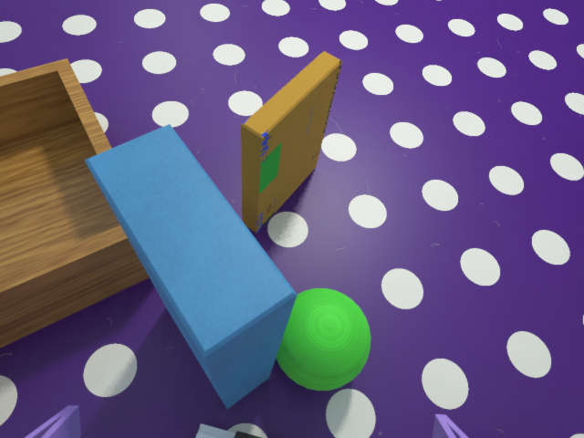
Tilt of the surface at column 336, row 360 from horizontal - 37 deg
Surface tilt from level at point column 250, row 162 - 90 deg
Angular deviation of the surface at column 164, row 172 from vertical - 90 deg
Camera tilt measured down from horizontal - 60 deg
